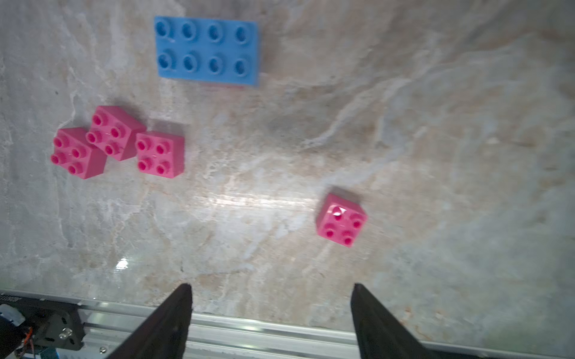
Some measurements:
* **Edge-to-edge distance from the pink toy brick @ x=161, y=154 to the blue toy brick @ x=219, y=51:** 4.3 cm
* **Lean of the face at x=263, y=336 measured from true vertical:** 90 deg
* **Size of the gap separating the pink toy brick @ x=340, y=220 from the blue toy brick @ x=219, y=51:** 9.7 cm
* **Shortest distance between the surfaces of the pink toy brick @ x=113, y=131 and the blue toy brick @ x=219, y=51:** 5.6 cm
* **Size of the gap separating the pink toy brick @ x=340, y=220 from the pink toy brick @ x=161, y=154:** 12.5 cm
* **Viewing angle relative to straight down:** 18 deg
